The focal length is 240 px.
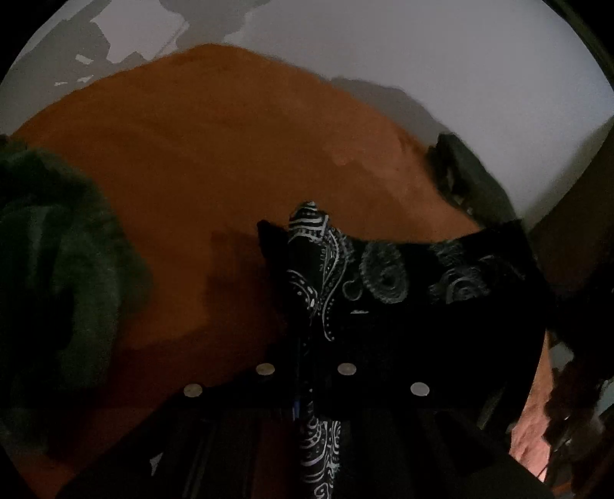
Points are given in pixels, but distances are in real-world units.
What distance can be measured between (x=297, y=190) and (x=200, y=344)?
0.578ft

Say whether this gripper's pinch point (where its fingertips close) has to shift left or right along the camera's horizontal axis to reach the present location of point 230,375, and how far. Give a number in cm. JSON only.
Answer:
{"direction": "left", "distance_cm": 4.8}

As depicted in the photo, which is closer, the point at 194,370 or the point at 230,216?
the point at 194,370

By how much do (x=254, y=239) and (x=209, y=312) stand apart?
0.071 m

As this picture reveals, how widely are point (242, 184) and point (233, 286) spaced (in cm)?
10.6

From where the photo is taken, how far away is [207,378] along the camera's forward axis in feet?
0.395

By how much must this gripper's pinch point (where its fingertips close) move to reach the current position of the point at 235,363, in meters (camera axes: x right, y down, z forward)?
(-0.045, 0.031, 0.002)

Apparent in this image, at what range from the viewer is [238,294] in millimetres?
157

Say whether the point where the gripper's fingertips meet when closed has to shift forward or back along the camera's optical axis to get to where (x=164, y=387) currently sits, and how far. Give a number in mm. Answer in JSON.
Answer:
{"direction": "back", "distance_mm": 25}

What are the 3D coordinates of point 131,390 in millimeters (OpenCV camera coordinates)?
(-106, 79, 94)

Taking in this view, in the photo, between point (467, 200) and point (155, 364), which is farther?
point (467, 200)

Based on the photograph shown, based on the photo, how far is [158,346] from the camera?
0.380 feet

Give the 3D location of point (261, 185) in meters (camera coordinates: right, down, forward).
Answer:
(-0.047, -0.072, 0.223)

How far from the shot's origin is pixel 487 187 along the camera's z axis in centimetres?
46.6

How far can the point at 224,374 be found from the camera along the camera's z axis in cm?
12.6

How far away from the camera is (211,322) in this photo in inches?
5.48

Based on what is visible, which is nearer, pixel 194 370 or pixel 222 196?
pixel 194 370

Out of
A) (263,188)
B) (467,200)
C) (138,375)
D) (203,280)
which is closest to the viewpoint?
(138,375)

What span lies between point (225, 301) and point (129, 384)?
0.088m

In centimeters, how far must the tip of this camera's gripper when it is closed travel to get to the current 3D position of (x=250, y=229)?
9.6

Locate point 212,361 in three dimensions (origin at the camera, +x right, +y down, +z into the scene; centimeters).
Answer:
(-5.9, 6.3, 12.7)

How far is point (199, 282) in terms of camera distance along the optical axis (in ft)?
0.489

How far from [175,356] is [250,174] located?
18.1 centimetres

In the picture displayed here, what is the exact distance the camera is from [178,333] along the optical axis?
0.126 metres

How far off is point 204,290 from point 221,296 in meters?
0.012

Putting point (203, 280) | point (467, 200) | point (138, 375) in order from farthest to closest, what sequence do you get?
point (467, 200), point (203, 280), point (138, 375)

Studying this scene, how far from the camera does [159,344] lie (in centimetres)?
11.7
